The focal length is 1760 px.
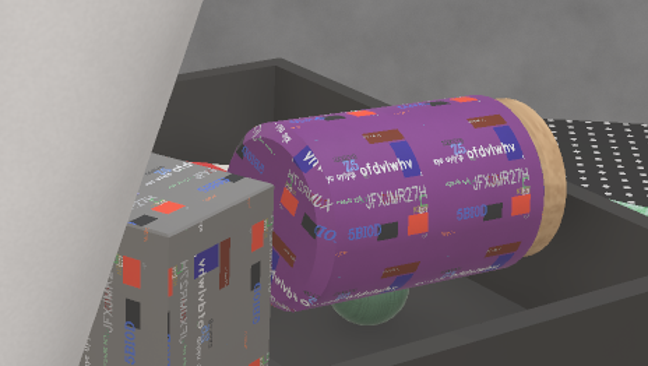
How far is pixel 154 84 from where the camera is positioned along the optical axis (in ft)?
0.86

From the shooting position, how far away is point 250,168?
2.672 feet

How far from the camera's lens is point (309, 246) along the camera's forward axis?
78.4cm

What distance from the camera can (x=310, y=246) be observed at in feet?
2.57

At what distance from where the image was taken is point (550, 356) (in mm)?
752

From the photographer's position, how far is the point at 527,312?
0.75 m

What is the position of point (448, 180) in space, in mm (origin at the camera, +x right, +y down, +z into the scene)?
(58, -1, 815)

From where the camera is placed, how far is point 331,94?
3.413ft

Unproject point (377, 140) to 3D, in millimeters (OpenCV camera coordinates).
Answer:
(25, -19, 805)

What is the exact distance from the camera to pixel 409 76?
1329mm

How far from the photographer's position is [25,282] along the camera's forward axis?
10.35 inches
